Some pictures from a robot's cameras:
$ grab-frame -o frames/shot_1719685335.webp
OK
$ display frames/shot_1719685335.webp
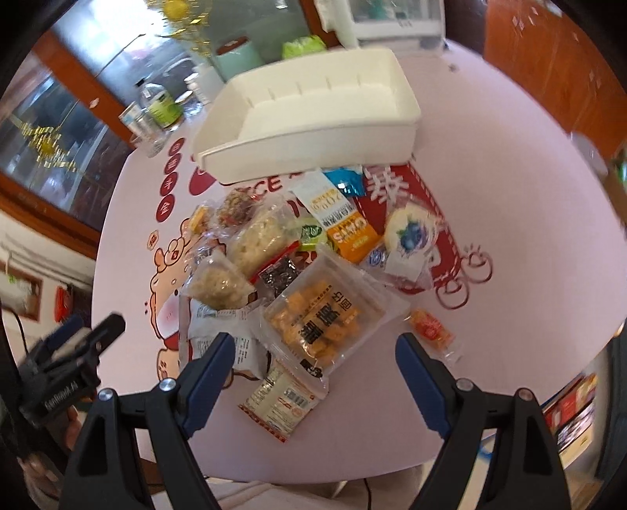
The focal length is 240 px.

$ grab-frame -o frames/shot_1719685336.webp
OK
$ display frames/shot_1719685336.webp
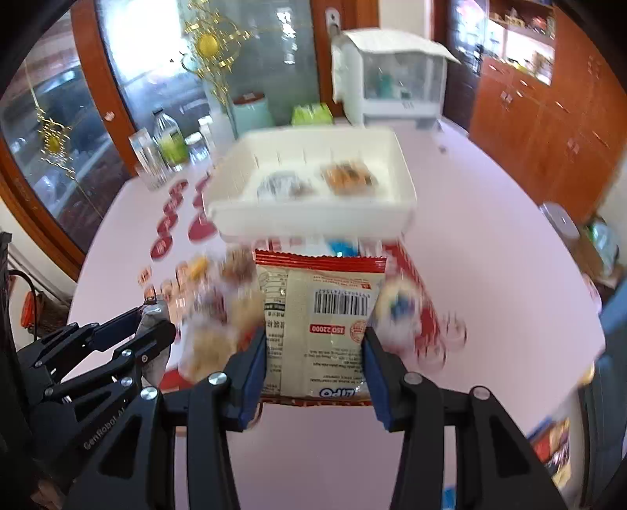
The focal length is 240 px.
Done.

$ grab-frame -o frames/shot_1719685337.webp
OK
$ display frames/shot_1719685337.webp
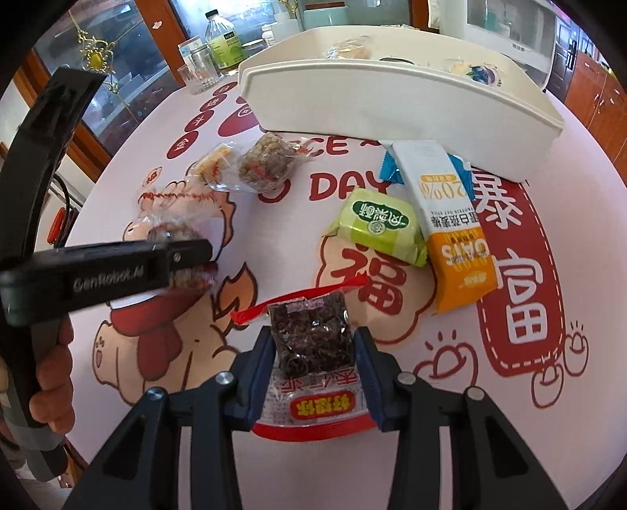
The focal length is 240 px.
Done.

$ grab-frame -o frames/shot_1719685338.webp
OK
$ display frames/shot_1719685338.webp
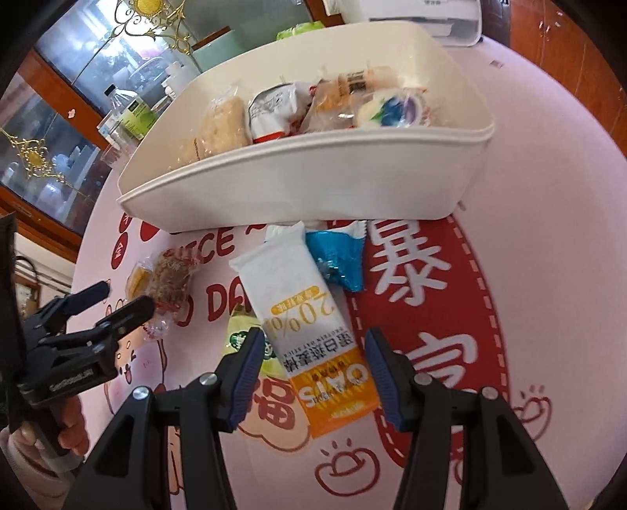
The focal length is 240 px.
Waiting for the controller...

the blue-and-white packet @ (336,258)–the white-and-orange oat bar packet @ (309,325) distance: 4.5 cm.
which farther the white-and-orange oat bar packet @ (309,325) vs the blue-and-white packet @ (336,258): The blue-and-white packet.
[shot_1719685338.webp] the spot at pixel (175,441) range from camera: 15.7 cm.
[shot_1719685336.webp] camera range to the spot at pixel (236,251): 33.9 cm.
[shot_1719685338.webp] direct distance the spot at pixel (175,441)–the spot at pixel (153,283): 15.6 cm.
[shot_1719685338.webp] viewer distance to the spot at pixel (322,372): 11.9 cm.
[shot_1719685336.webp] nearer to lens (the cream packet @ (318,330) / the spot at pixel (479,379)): The cream packet @ (318,330).
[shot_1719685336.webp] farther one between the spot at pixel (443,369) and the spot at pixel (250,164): The spot at pixel (250,164).
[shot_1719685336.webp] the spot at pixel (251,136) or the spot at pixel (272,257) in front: The spot at pixel (272,257).
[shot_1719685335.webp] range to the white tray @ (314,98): 37.9 cm.
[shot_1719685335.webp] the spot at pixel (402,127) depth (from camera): 21.8 cm.
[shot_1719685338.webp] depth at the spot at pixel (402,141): 8.8 cm.
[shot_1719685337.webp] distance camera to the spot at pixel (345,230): 15.6 cm.
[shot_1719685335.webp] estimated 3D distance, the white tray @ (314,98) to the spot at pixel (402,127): 25.8 cm.
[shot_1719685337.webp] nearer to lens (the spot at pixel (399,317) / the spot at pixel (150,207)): The spot at pixel (399,317).
